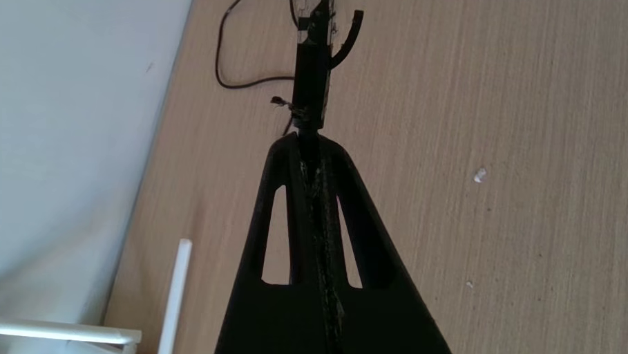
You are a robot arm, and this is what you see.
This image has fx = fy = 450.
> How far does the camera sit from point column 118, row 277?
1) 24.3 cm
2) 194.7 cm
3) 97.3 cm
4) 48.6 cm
4
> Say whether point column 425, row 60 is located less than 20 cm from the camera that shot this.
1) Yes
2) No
2
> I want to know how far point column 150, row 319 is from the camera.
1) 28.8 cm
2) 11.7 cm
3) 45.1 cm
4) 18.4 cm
3
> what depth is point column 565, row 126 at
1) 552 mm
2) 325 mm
2
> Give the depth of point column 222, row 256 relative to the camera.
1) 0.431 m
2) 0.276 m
1
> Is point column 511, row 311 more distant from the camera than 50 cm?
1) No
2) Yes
1
